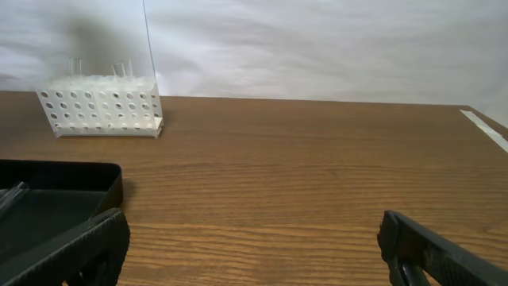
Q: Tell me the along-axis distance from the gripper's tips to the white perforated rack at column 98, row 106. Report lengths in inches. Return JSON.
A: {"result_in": 13.0}
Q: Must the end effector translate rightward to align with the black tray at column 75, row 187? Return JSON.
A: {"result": false}
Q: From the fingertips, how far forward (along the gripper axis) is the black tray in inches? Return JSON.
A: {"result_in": 7.7}
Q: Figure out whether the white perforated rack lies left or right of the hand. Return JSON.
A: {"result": "left"}
